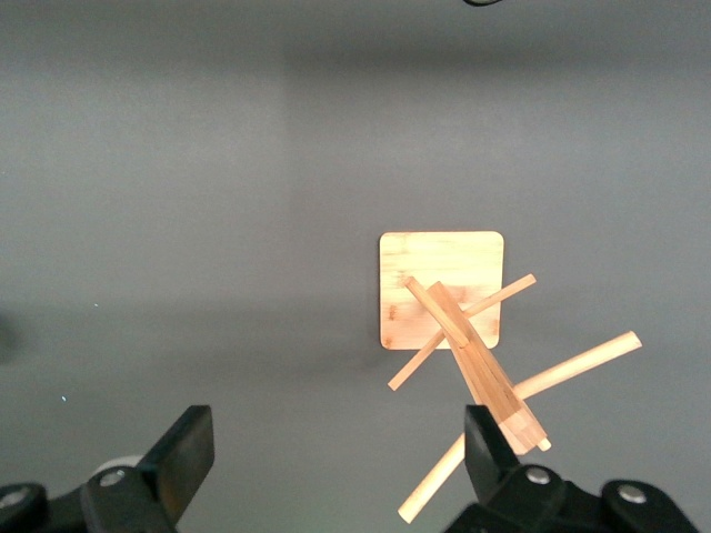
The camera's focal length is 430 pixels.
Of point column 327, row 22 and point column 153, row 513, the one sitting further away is point column 327, row 22.
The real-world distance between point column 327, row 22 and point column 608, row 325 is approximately 547 millimetres.
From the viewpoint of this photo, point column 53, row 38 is 534 millimetres away.
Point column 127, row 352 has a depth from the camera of 612 millimetres.
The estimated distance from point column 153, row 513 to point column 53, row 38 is 655 millimetres.
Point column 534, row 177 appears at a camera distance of 556 millimetres.
